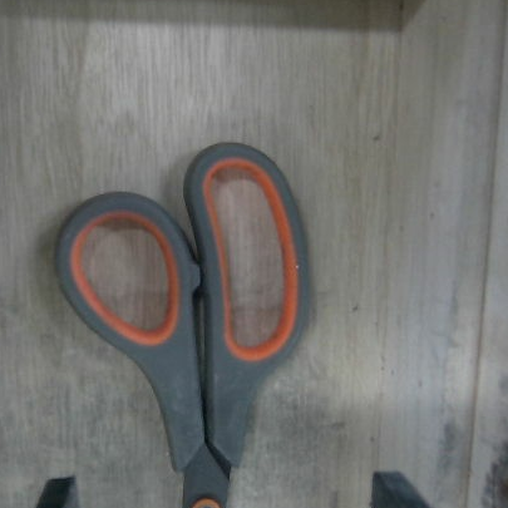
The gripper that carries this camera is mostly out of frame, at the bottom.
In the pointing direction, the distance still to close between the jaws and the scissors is 2.7 centimetres.
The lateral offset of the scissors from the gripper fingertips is 0.4 centimetres left.
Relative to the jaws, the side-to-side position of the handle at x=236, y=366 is 0.6 centimetres right.
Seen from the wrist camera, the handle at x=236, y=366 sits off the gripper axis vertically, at 3.0 centimetres up.
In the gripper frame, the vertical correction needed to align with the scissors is 1.8 centimetres up.
